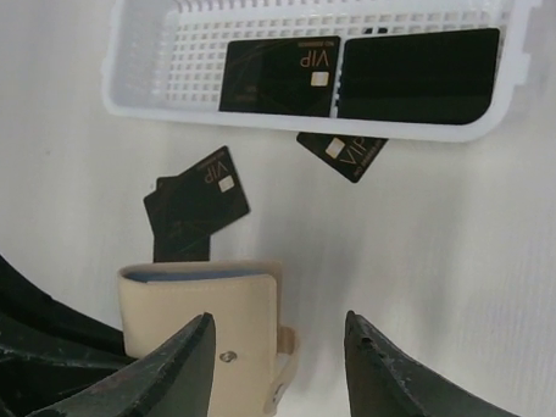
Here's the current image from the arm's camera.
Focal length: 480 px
**Which is farther from the robot gripper's fingertips: the white basket at (176, 21), or the card holder at (162, 295)?**
white basket

**Is the credit card at (273, 76) sitting left or right of the white basket at (176, 21) in the photo?**
right

**Looking from the card holder at (162, 295) in the image, is the credit card at (273, 76) up or down?**
up

